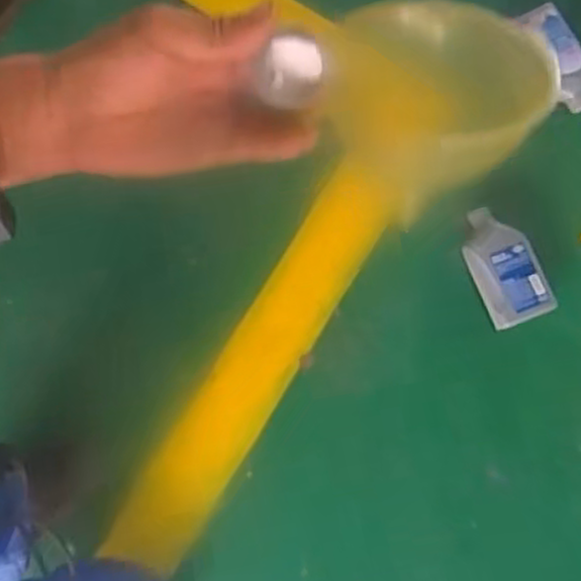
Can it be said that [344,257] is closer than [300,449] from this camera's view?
Yes

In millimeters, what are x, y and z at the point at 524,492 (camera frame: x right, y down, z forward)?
(412, 355, 1432)

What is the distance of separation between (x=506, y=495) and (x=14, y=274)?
0.966m

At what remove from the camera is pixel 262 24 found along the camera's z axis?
13.84 inches

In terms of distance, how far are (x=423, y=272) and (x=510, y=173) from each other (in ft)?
0.815

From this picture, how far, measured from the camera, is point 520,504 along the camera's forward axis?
1.440 m

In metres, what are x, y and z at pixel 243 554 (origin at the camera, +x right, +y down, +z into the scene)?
(-0.088, 0.487, 1.478)

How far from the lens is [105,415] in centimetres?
142.3

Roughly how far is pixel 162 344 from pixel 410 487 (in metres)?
0.531

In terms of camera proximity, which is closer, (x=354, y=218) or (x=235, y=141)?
(x=235, y=141)

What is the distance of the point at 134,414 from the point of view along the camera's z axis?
1.434m

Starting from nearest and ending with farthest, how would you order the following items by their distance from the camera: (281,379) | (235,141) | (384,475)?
(235,141)
(281,379)
(384,475)

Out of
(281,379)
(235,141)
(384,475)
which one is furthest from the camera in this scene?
(384,475)

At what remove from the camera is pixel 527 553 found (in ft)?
4.714

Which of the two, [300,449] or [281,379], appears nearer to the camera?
[281,379]

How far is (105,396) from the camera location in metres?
1.421

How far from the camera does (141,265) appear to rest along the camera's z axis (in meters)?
1.410

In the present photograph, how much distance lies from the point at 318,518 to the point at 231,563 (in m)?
0.181

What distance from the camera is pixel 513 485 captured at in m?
1.443

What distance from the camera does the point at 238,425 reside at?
4.376 feet

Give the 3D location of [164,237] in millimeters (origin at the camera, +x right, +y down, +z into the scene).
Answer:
(-232, -98, 1406)

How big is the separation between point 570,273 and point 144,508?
857 mm

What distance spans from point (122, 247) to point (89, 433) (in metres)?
0.341
